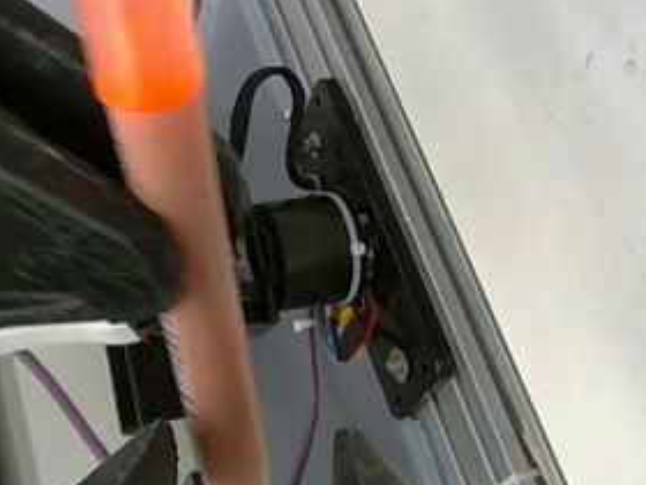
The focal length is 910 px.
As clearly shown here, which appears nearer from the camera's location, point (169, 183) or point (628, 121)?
point (169, 183)

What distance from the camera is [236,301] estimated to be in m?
0.125

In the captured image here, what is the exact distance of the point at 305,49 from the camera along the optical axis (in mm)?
586

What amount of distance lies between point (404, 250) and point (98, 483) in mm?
387

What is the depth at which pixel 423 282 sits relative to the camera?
0.482m

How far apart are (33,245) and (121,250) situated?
0.013m

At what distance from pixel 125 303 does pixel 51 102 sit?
29 mm

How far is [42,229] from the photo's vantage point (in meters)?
0.111

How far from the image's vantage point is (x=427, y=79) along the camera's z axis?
17.85 inches

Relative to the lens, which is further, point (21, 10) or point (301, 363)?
point (301, 363)

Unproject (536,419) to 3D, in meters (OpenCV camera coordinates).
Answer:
(0.095, 0.079, 0.402)

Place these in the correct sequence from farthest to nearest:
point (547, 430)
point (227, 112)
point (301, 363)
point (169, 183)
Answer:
point (227, 112) → point (301, 363) → point (547, 430) → point (169, 183)

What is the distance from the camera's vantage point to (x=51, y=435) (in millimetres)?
2458

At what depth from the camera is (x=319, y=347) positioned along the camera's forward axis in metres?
0.623

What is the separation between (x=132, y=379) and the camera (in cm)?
85.9

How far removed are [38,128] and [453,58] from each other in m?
0.332

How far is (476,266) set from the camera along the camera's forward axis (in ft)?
1.420

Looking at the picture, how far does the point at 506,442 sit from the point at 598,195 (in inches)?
5.41

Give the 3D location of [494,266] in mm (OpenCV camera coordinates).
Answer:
(78, 12, 418)

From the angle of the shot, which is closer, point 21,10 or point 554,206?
point 21,10

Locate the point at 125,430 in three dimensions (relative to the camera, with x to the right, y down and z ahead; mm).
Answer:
(-202, 193, 905)

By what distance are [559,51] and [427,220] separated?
12.8cm

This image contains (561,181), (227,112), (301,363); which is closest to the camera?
(561,181)
